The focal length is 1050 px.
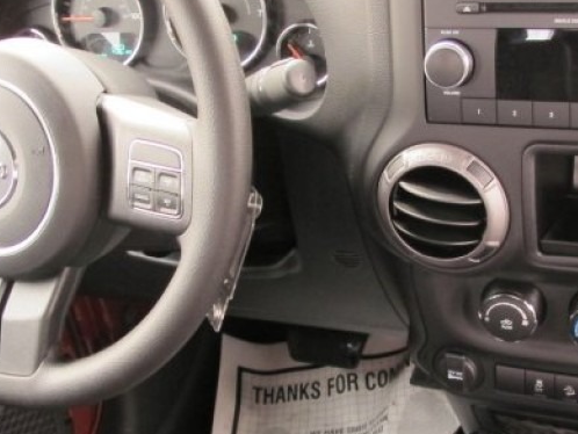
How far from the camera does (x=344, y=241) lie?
108cm

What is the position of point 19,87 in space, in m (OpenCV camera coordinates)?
(-0.20, -0.10, 0.78)

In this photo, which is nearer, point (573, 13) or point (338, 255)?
point (573, 13)

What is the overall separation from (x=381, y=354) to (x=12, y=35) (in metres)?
0.72

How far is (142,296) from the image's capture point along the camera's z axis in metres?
1.28

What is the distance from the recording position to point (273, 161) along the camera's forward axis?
106 centimetres

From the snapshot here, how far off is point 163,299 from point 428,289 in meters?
0.34

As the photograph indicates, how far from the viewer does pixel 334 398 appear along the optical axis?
1566mm

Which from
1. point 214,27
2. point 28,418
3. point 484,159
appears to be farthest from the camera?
point 28,418

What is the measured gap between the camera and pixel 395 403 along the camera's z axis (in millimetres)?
1529

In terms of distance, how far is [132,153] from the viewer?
77 cm

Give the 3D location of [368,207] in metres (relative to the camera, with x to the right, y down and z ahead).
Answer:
(0.07, -0.01, 0.94)

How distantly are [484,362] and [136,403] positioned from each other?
2.24 feet

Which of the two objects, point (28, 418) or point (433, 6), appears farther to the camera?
point (28, 418)

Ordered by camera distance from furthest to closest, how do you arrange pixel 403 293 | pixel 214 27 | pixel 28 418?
pixel 28 418, pixel 403 293, pixel 214 27

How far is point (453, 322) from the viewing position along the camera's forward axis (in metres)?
1.01

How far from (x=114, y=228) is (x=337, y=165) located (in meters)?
0.27

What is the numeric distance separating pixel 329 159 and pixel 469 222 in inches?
7.3

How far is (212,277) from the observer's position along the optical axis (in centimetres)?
73

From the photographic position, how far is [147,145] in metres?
0.76

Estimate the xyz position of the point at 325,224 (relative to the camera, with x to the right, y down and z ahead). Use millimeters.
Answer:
(38, 8, 1076)

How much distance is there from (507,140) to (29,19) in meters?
0.58
